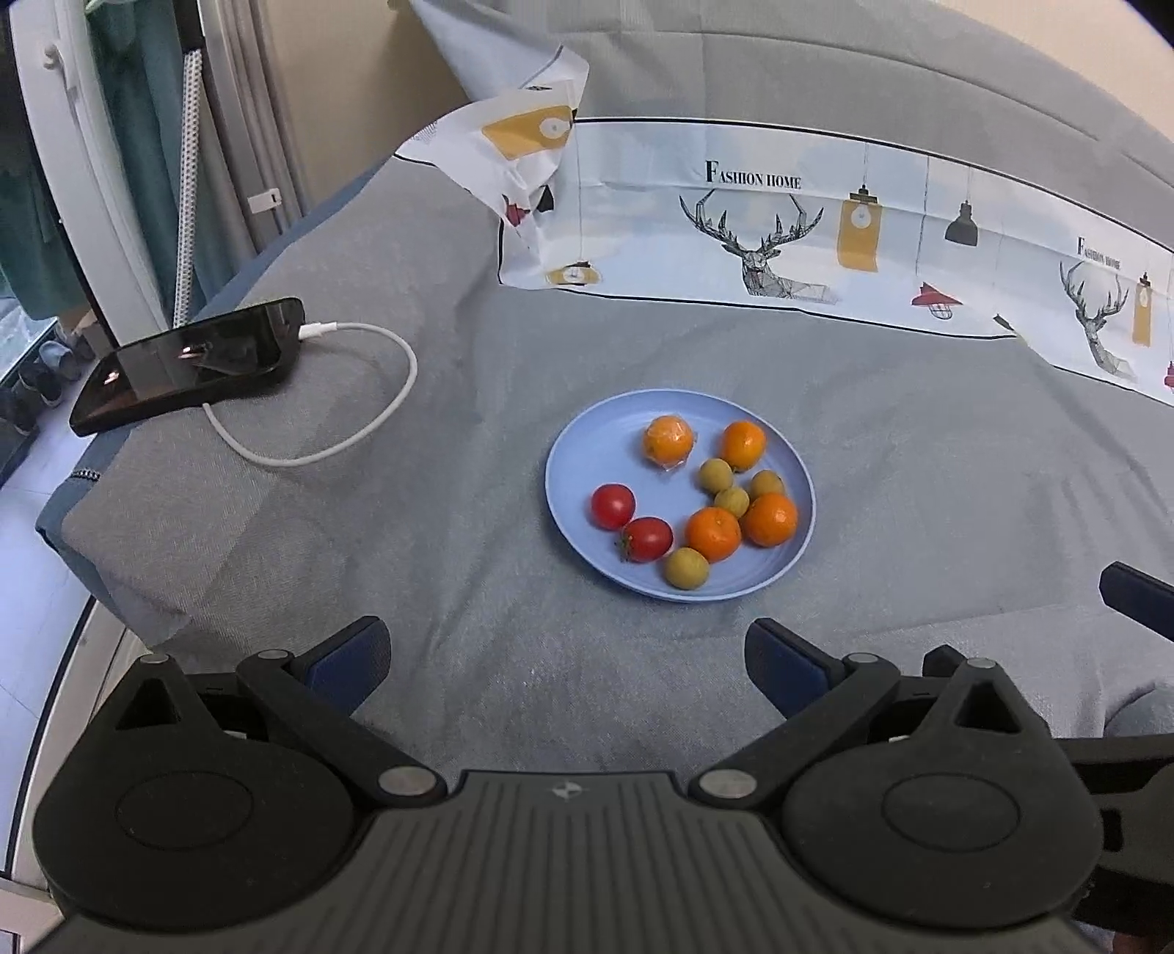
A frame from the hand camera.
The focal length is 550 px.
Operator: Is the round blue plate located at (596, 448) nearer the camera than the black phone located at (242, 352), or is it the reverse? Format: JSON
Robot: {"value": "black phone"}
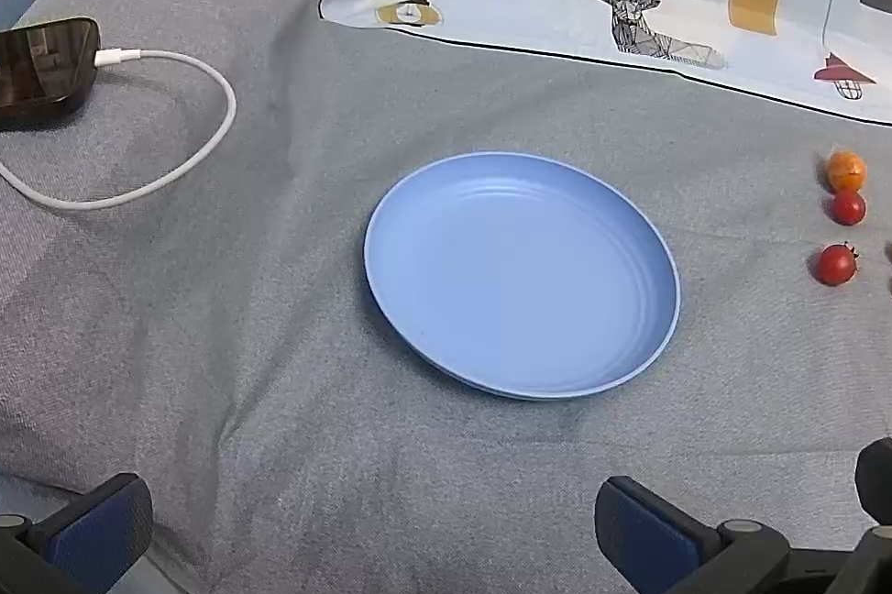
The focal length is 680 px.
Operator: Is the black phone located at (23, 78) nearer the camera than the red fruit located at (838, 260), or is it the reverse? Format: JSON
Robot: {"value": "black phone"}
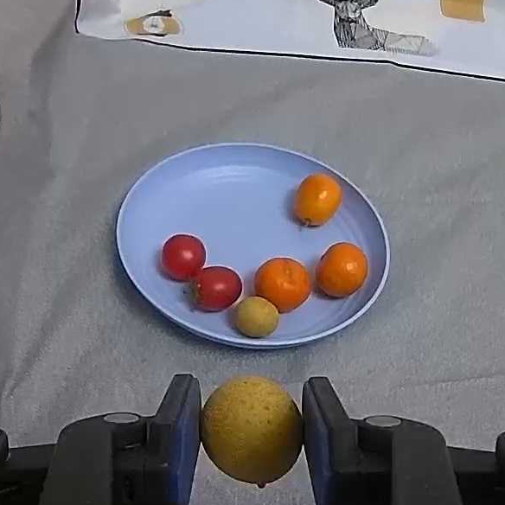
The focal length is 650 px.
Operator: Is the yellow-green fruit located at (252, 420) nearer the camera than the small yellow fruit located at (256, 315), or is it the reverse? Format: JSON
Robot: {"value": "yellow-green fruit"}
